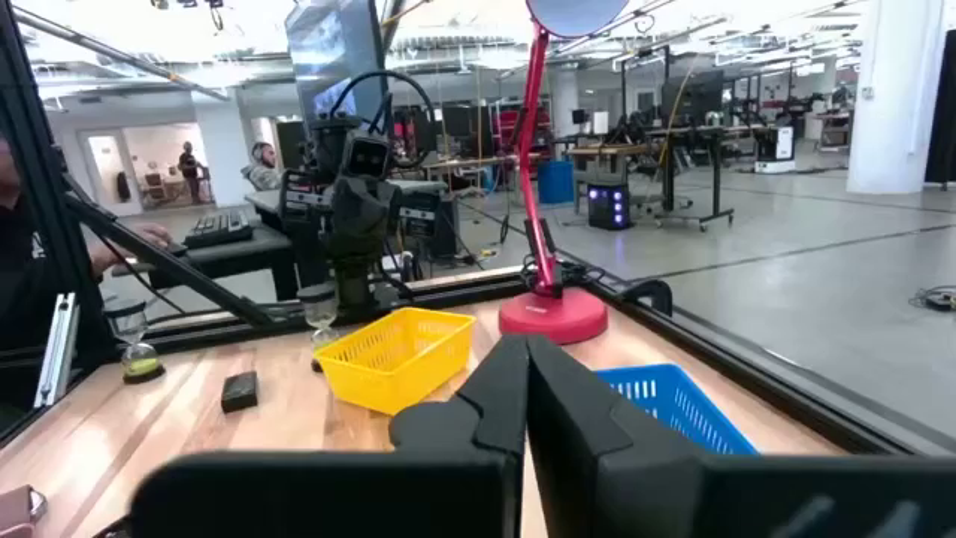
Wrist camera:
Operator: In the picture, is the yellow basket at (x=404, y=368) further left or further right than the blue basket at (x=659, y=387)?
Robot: left
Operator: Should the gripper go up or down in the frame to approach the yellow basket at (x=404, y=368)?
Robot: down
